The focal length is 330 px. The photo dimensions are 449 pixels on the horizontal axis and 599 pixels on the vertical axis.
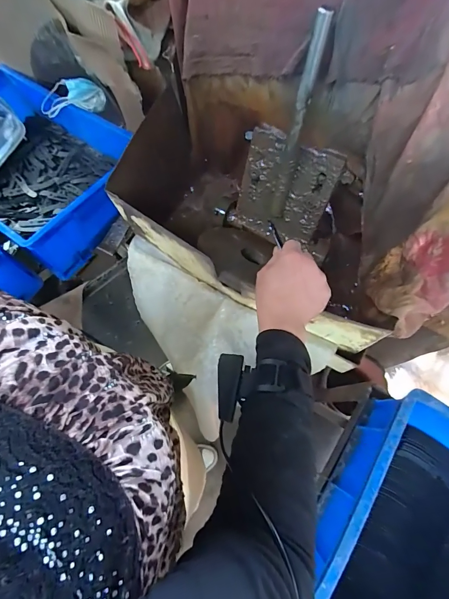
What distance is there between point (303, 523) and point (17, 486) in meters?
0.193

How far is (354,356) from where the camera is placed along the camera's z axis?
1.713 ft

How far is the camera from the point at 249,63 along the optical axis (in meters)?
0.448

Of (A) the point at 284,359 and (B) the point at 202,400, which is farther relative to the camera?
(B) the point at 202,400

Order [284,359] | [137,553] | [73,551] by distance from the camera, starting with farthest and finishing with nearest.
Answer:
1. [284,359]
2. [137,553]
3. [73,551]

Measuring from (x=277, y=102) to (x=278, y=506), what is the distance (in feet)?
1.598

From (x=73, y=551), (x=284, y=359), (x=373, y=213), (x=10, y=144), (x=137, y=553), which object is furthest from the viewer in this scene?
(x=10, y=144)

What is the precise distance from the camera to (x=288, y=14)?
40.5 centimetres

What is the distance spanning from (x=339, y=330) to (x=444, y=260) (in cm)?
16.0

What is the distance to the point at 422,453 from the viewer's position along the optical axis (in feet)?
1.788

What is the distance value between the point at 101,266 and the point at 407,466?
1.222 meters

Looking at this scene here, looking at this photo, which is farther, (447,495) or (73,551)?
(447,495)

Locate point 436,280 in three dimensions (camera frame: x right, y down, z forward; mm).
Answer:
(281, -25, 436)

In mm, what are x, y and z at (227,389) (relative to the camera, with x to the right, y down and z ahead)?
(3, 96, 350)

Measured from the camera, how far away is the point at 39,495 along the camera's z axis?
0.532 feet

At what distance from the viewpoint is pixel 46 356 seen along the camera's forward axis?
8.27 inches

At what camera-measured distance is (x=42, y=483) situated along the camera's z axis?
0.166 m

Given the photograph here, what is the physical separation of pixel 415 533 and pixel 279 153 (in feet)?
2.104

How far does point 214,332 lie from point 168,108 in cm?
36.7

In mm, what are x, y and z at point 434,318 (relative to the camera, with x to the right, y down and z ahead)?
(440, 40, 689)

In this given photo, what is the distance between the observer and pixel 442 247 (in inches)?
16.88

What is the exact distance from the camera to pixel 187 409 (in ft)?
4.037

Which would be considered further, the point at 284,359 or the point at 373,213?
the point at 373,213
